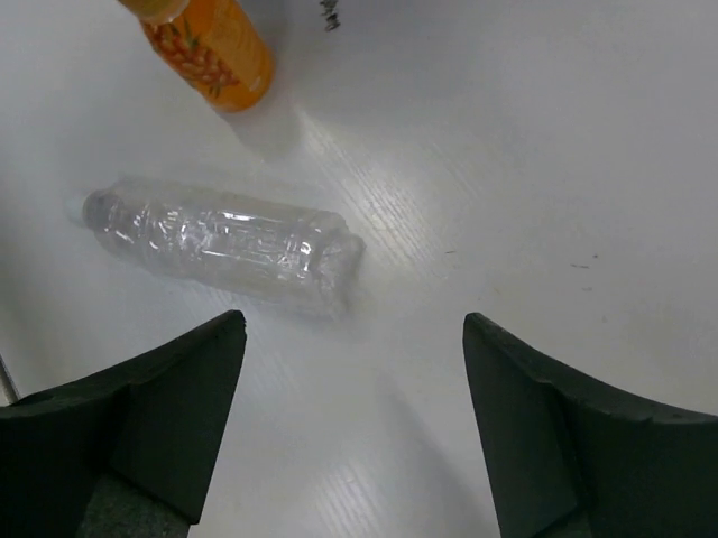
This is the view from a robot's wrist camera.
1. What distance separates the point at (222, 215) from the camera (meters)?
0.333
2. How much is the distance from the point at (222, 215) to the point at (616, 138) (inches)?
10.9
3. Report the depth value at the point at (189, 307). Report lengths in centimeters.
33.0
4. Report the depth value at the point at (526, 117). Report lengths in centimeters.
29.1
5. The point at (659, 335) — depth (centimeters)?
25.8
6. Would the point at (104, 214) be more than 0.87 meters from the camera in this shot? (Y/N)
N
